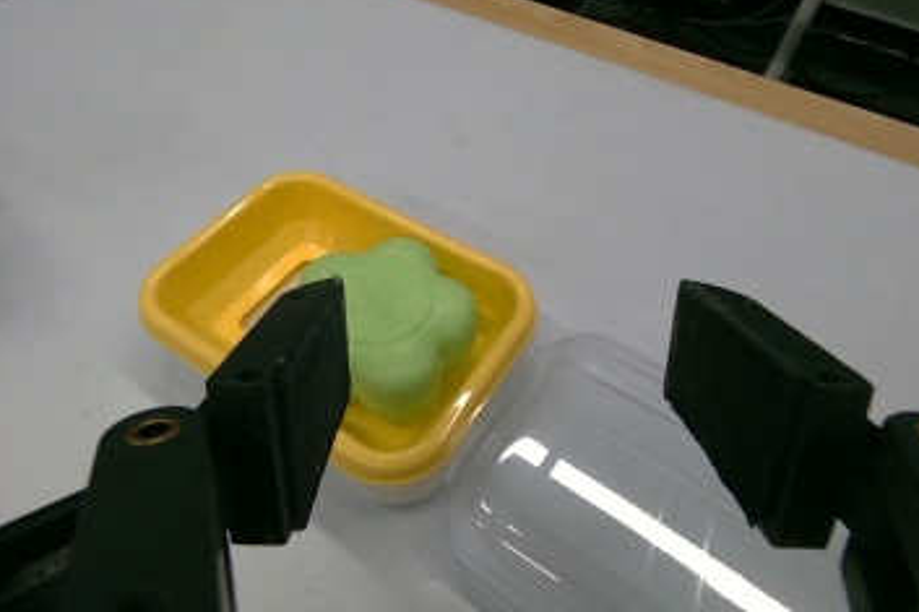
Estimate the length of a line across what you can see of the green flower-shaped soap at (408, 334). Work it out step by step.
Physical size ≈ 5.7 cm
Endpoints: (370, 251), (437, 398)
Apparent size = √((437 - 370)² + (398 - 251)²) = 162 px
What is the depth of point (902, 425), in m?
0.066
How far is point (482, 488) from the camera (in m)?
0.196
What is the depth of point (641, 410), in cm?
21.5
